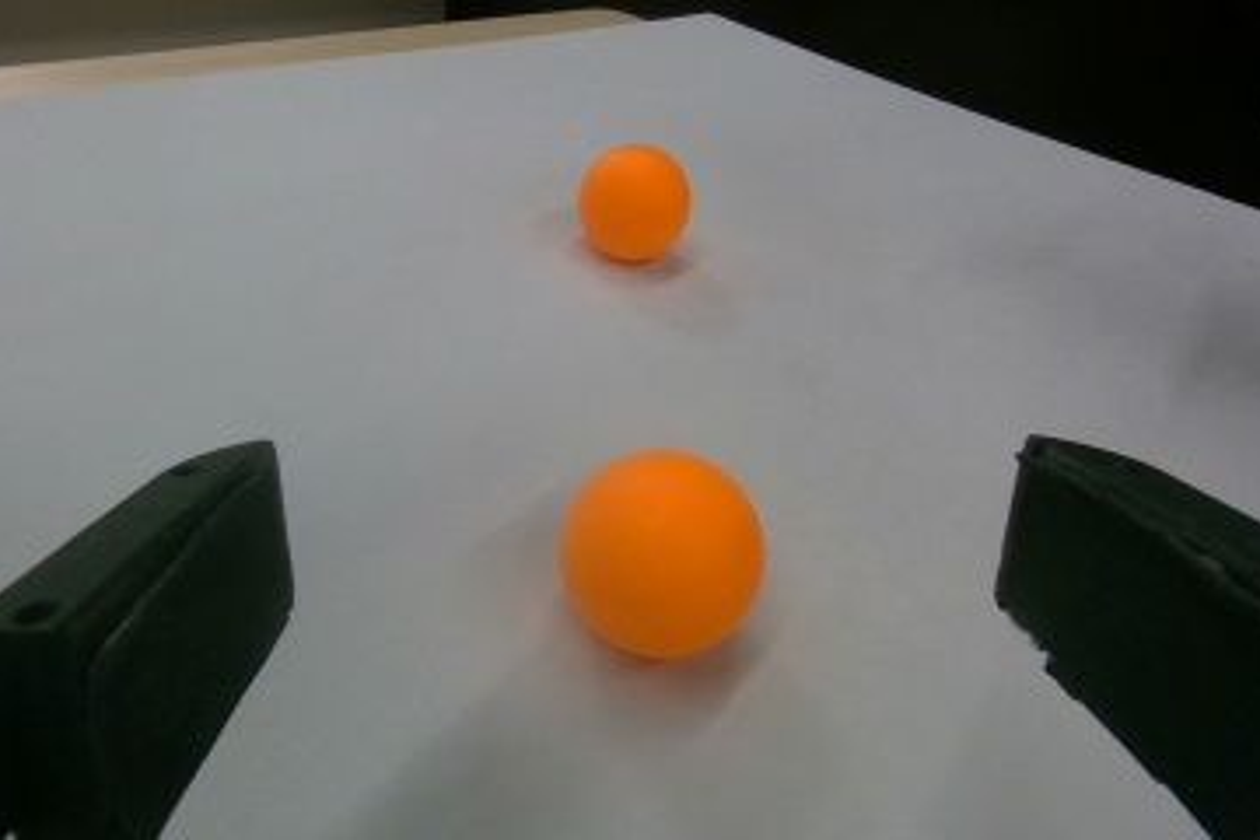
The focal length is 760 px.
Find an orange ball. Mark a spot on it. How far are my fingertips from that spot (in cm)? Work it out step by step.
Where the fingertips would meet: pixel (636, 463), depth ≈ 11.2 cm
Orange ball: pixel (663, 533), depth ≈ 13.1 cm
Ahead = object depth - fingertip depth = 13.1 - 11.2 = 1.9 cm
Right of the fingertips ≈ 0.6 cm
Down from the fingertips ≈ 1.3 cm
Distance = √(ahead² + right² + down²) = √(1.9² + 0.6² + 1.3²) = 2.4 cm
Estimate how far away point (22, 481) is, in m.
0.163
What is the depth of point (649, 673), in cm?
15.0
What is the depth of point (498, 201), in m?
0.296
